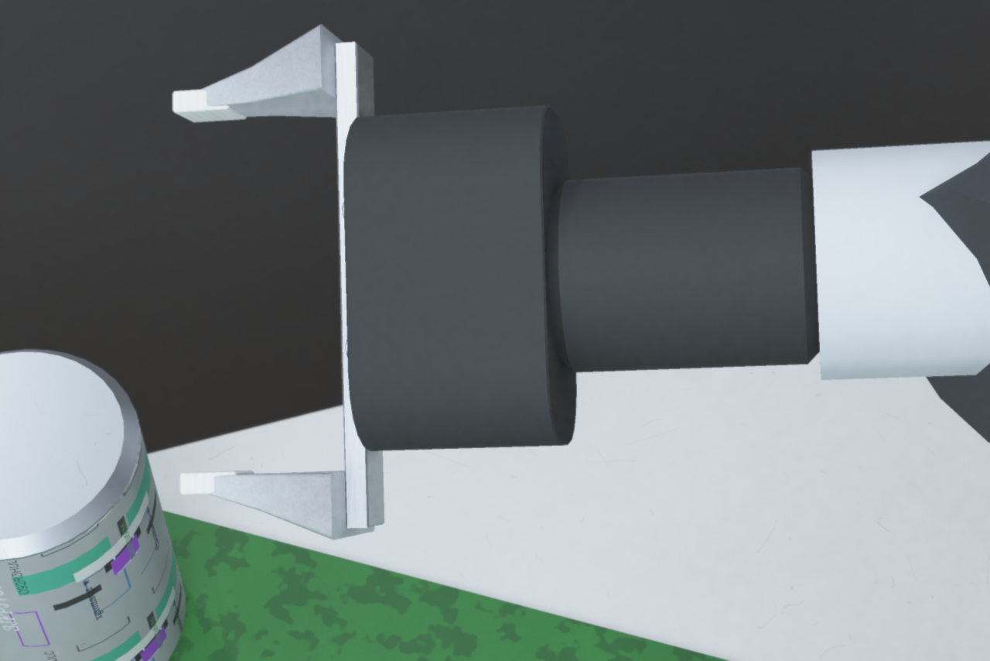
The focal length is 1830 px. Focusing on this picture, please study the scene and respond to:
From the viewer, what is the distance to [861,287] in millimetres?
423

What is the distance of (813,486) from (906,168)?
0.818 feet

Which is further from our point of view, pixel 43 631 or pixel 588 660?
pixel 588 660

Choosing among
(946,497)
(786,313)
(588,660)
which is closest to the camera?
(786,313)

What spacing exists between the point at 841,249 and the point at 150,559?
0.827ft

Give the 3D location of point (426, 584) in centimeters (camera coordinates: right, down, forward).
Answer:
(-2.4, 8.8, 63.3)

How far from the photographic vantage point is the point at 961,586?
0.635m

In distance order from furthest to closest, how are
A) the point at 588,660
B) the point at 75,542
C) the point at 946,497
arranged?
1. the point at 946,497
2. the point at 588,660
3. the point at 75,542

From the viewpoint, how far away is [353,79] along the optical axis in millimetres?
466

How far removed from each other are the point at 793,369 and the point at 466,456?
0.423 ft

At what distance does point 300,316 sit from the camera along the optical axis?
1017mm

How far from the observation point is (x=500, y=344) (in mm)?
438

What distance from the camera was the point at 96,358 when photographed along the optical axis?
0.991m

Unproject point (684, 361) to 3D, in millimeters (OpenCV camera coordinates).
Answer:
(46, 7, 448)

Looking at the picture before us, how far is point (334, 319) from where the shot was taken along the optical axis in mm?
1027

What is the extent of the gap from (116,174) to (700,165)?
0.325m

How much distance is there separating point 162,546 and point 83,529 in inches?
2.26

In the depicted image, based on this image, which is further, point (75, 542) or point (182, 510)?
point (182, 510)

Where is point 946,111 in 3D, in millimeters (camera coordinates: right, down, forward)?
(258, -125, 1049)

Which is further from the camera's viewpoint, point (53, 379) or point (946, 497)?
point (946, 497)

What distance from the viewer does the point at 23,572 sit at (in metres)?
0.525

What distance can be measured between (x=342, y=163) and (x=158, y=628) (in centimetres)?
20.1

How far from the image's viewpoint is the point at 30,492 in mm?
526
